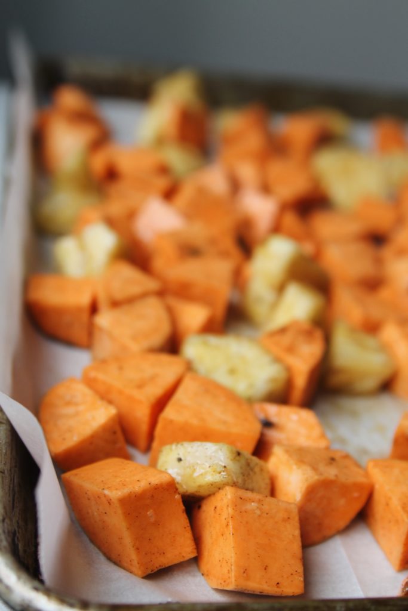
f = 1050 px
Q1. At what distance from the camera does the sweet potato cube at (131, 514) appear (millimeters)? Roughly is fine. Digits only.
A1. 238

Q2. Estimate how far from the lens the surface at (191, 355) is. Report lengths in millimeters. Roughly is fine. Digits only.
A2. 298

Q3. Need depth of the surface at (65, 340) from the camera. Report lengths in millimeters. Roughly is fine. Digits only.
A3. 323

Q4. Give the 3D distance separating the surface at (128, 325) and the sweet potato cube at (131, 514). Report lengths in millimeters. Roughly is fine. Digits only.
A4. 78

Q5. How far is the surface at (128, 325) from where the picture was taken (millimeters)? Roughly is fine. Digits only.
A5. 303

